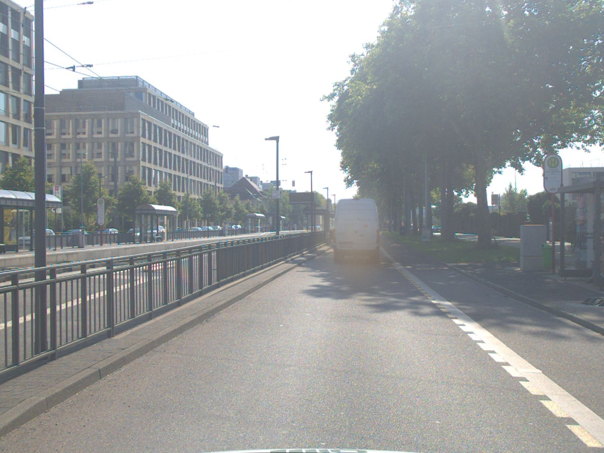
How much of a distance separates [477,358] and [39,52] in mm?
5909

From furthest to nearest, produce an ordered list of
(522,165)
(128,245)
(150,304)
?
1. (522,165)
2. (128,245)
3. (150,304)

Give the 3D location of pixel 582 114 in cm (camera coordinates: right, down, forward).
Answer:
(1612, -617, 3547)

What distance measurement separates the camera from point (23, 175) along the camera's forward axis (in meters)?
52.2

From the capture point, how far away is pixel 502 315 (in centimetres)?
1093

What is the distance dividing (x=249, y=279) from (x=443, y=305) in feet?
17.8

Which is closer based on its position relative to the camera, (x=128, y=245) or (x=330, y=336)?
(x=330, y=336)

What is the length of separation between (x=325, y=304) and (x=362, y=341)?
12.6 feet

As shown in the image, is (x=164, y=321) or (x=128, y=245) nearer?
(x=164, y=321)

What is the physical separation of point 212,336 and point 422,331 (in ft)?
10.4

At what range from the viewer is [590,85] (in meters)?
30.8

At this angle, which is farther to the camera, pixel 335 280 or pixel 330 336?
pixel 335 280

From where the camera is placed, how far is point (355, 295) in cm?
1366

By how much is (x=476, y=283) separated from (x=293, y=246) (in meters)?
10.8

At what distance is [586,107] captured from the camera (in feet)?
115

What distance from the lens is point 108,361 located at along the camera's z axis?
6226mm

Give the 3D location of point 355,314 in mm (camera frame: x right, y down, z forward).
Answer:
(933, 1467, 10674)

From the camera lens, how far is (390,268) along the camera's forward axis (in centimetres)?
2276

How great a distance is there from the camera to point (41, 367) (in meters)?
5.97

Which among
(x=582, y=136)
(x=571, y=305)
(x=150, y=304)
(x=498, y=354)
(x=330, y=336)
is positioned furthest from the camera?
(x=582, y=136)

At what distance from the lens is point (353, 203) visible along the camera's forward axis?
25209 millimetres

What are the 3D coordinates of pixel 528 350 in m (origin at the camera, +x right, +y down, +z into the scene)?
(2.90, 1.52, 7.90)

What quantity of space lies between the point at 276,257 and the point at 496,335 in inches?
520
